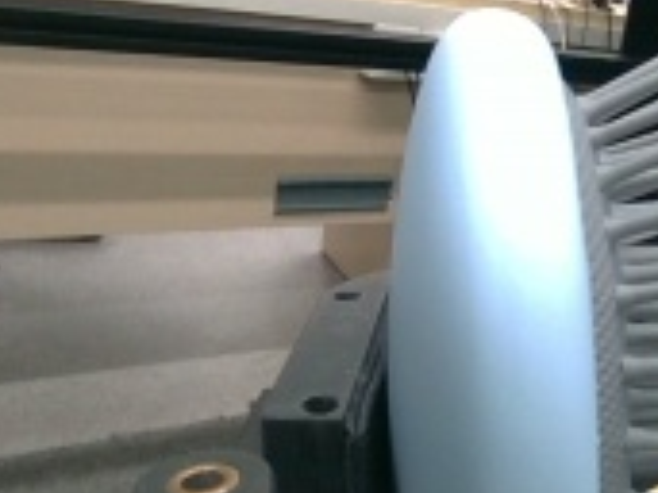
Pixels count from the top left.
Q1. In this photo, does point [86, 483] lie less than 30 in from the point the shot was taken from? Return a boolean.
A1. false

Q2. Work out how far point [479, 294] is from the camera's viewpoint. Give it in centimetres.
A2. Estimated at 6.9 cm.

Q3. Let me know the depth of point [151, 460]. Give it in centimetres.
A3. The camera is 136.6 cm from point [151, 460].

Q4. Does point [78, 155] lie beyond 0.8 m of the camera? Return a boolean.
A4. true

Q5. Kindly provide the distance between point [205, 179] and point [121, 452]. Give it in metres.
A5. That's roughly 0.452 m.

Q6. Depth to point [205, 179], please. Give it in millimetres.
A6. It's about 1380 mm away.

